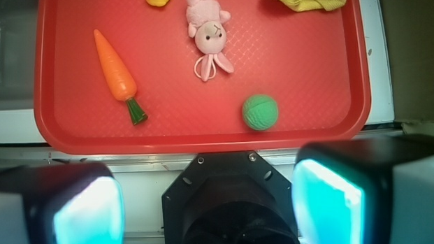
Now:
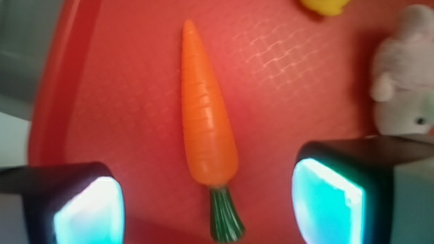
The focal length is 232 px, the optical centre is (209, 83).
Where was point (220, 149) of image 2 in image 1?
[121, 79]
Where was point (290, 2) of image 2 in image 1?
[145, 5]
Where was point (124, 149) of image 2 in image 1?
[84, 103]
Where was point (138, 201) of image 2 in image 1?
[97, 128]
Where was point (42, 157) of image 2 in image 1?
[42, 117]
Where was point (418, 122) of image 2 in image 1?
[207, 38]
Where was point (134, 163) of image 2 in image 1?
[91, 109]
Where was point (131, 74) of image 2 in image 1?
[78, 64]
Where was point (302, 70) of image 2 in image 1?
[161, 36]
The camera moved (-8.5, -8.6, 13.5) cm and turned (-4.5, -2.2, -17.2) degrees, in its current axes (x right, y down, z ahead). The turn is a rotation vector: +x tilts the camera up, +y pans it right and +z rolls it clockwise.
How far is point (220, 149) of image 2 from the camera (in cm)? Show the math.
Match in image 1: (121, 79)
Lens distortion: small
Without the rotation = (121, 79) rotated by (4.5, 2.2, 17.2) degrees = (138, 37)
Parallax in y = 37 - 149 = -112 px
Pixels from centre = 37 - 83 = -46 px
Depth = (focal length * move down - pixels from centre * move ahead) / parallax = (232 * (-8.6) - (-46) * 13.5) / (-112) = (-1995.2 - (-621)) / (-112) = -1374.2 / (-112) = 12.3 cm
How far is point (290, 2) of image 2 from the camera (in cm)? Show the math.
Match in image 1: (145, 5)
Lens distortion: small
Without the rotation = (145, 5) rotated by (4.5, 2.2, 17.2) degrees = (182, -30)
Parallax in x = 182 - 290 = -108 px
Pixels from centre = 182 - 209 = -27 px
Depth = (focal length * move right - pixels from centre * move ahead) / parallax = (232 * (-8.5) - (-27) * 13.5) / (-108) = (-1972 - (-364.5)) / (-108) = -1607.5 / (-108) = 14.9 cm
